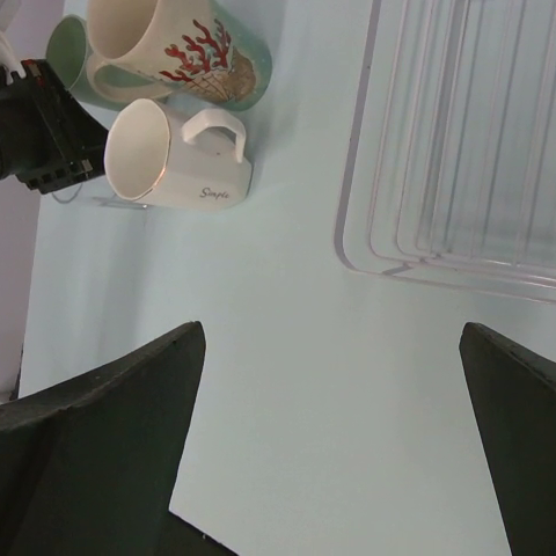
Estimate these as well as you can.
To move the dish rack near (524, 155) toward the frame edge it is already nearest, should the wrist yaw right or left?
left
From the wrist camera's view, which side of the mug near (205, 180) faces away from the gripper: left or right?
left
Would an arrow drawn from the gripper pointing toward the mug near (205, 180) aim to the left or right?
left
